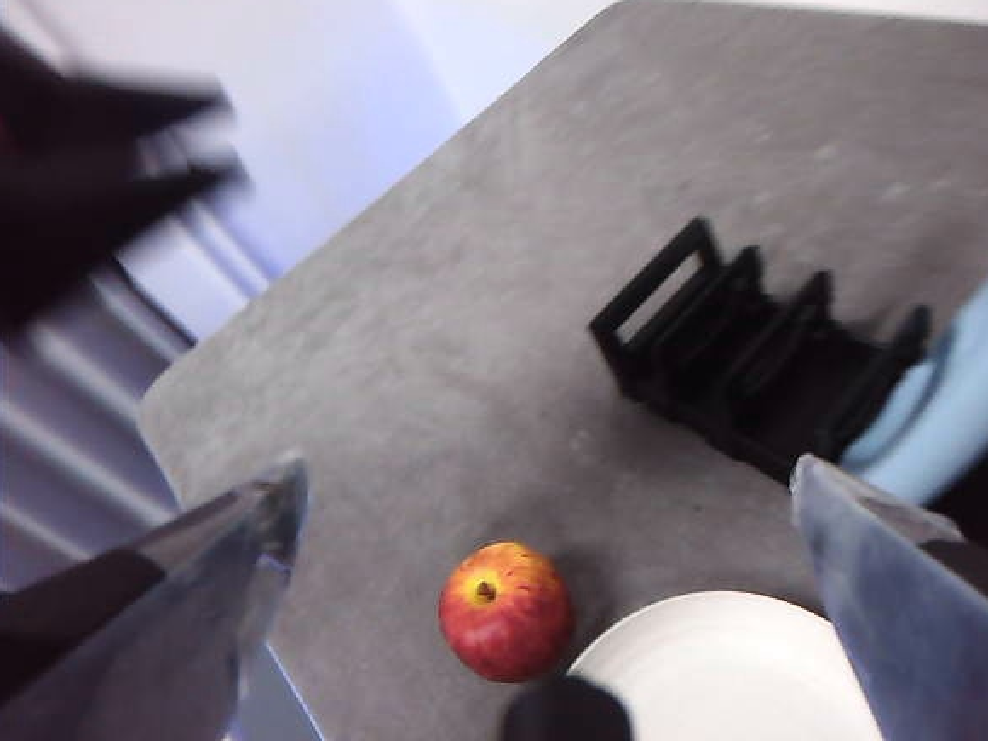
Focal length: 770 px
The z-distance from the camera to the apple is 42 centimeters.
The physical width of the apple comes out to 8 centimeters.
